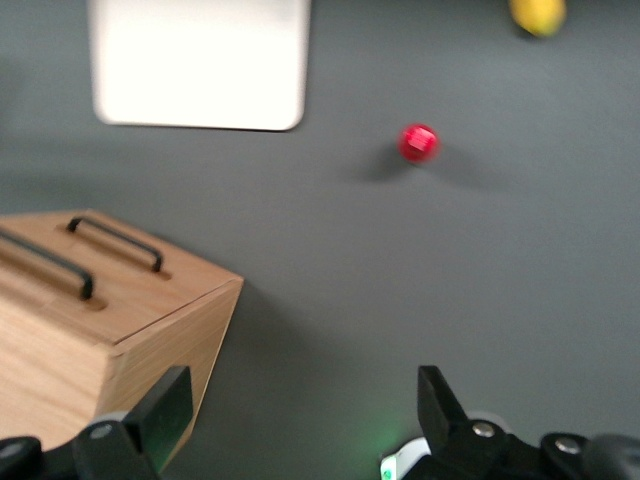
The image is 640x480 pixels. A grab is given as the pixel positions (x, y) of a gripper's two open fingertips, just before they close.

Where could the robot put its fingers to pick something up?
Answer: [[398, 130], [436, 158]]

